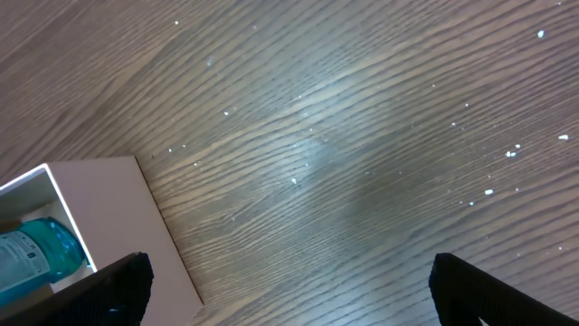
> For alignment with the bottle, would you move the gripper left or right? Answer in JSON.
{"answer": "left"}
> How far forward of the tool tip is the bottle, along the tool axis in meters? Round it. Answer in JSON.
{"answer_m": 0.17}
